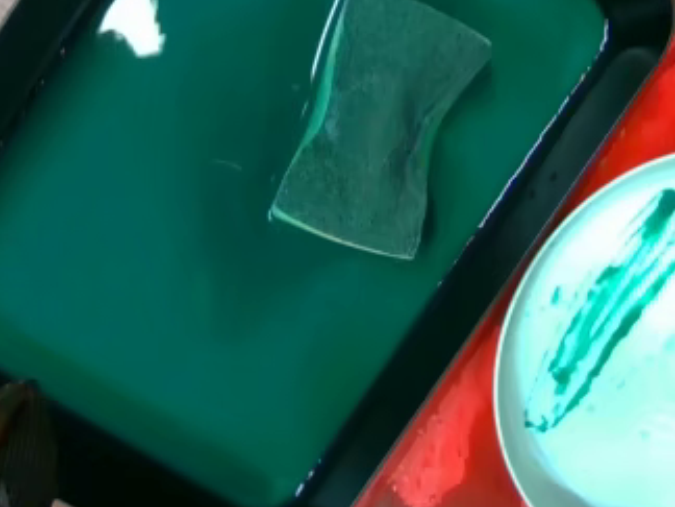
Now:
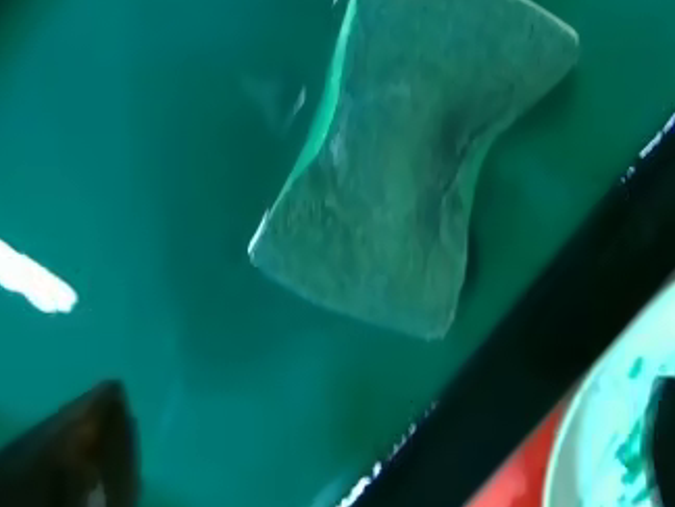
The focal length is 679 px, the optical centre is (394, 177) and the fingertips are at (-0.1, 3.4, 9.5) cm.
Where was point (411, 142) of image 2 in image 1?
[383, 115]
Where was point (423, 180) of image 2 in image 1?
[392, 141]
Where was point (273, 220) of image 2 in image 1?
[289, 176]
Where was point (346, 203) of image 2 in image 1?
[340, 164]
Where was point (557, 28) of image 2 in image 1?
[474, 35]
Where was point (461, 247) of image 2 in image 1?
[422, 191]
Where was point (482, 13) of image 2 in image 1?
[425, 26]
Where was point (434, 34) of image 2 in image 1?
[394, 41]
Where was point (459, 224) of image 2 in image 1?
[420, 175]
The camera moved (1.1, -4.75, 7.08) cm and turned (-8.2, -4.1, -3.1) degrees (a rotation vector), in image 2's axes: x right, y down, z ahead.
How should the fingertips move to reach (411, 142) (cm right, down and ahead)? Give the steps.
Same point in image 1: (383, 115)
Lens distortion: small
Corrected for the turn = (383, 115) rotated by (8.2, 4.1, 3.1) degrees = (438, 16)
Parallax in y = 16 - 142 = -126 px
Pixels from centre = 16 - 177 = -161 px
Depth = (focal length * move down - pixels from centre * move ahead) / parallax = (679 * (-4.75) - (-161) * 7.08) / (-126) = (-3225.25 - (-1139.88)) / (-126) = -2085.37 / (-126) = 16.6 cm
Right of the camera = (x - centre x) * depth / focal length = (411 - 394) * 16.6 / 679 = 0.4 cm
Down from the camera = (y - centre y) * depth / focal length = (142 - 177) * 16.6 / 679 = -0.9 cm
From the fingertips = (right, down, depth) - fingertips = (0.4, -0.9, 16.6) - (-0.1, 3.4, 9.5) = (0.5, -4.3, 7.1) cm
Is that point where the fingertips would close? no
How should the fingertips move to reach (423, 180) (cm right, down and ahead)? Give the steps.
Same point in image 1: (392, 141)
Lens distortion: small
Corrected for the turn = (392, 141) rotated by (8.2, 4.1, 3.1) degrees = (446, 43)
Parallax in y = 43 - 180 = -137 px
Pixels from centre = 43 - 177 = -134 px
Depth = (focal length * move down - pixels from centre * move ahead) / parallax = (679 * (-4.75) - (-134) * 7.08) / (-137) = (-3225.25 - (-948.72)) / (-137) = -2276.53 / (-137) = 16.6 cm
Right of the camera = (x - centre x) * depth / focal length = (423 - 394) * 16.6 / 679 = 0.7 cm
Down from the camera = (y - centre y) * depth / focal length = (180 - 177) * 16.6 / 679 = 0.1 cm
From the fingertips = (right, down, depth) - fingertips = (0.7, 0.1, 16.6) - (-0.1, 3.4, 9.5) = (0.8, -3.3, 7.1) cm
Is that point where the fingertips would close? no
